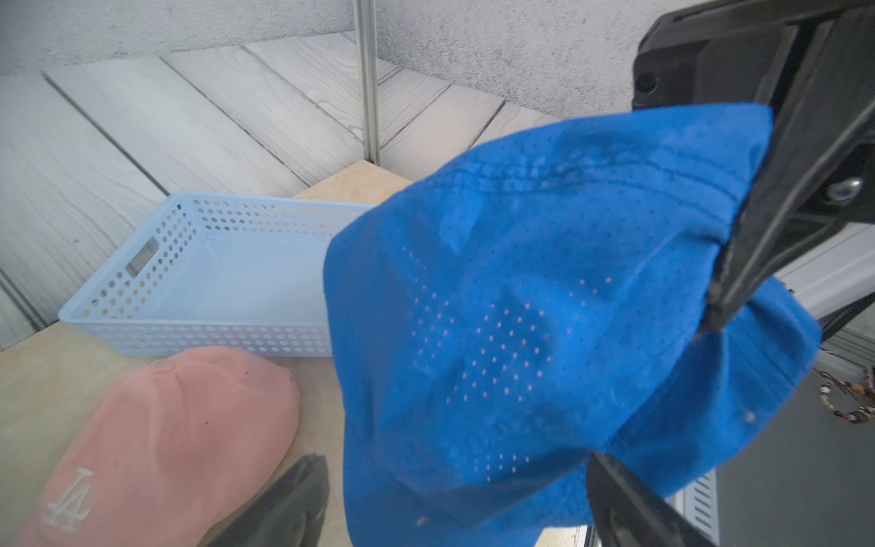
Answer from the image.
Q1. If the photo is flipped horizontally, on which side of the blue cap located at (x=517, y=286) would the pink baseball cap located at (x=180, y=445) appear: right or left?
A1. right

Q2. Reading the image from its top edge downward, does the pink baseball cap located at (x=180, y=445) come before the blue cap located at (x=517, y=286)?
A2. no

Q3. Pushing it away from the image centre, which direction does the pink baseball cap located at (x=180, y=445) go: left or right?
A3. left

